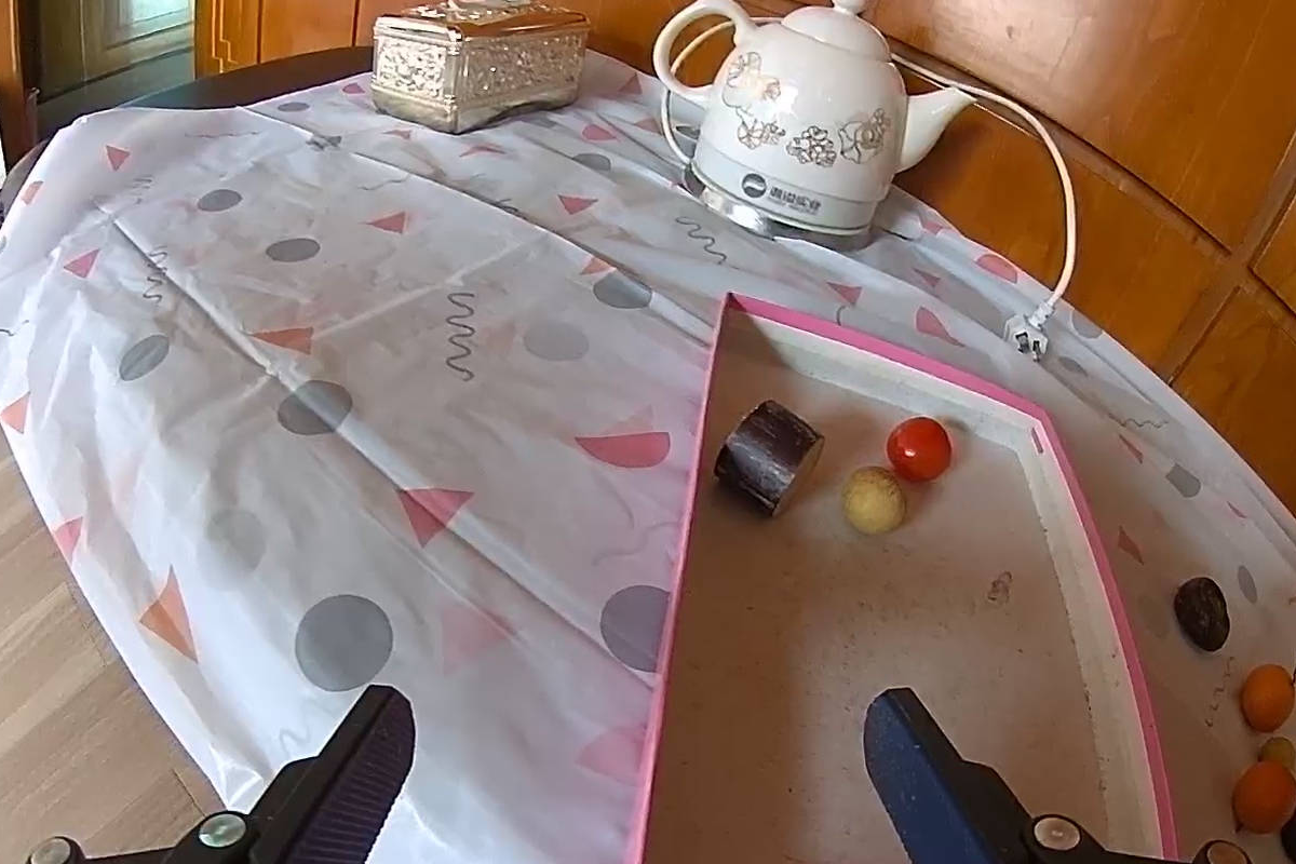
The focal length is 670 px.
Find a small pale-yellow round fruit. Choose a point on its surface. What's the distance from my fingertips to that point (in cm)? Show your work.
Where the fingertips would meet: pixel (636, 684), depth ~ 13.1 cm
Small pale-yellow round fruit: pixel (873, 501), depth ~ 23.2 cm
Ahead = object depth - fingertip depth = 23.2 - 13.1 = 10.1 cm
Right of the fingertips ~ 8.6 cm
Down from the fingertips ~ -3.8 cm
Straight-line distance = sqrt(ahead**2 + right**2 + down**2) = sqrt(10.1**2 + 8.6**2 + (-3.8)**2) = 13.8 cm
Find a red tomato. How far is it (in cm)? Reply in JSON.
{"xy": [921, 453], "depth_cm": 26.2}
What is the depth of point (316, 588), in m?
0.18
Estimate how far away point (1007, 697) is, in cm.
21.0
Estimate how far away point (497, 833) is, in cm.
15.3
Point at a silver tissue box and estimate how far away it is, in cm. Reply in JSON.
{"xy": [459, 63], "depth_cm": 41.1}
